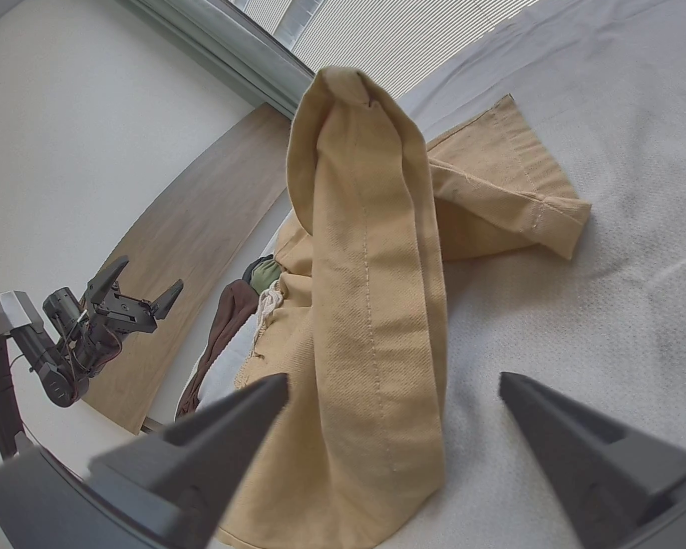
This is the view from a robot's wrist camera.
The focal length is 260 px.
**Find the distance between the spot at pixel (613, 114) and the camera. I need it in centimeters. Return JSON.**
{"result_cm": 8.7}

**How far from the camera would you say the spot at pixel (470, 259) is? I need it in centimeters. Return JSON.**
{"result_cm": 13.8}

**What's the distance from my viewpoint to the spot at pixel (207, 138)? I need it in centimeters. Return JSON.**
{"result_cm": 107.2}

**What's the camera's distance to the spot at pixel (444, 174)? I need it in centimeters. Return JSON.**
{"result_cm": 11.0}

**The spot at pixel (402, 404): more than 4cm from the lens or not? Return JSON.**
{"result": true}

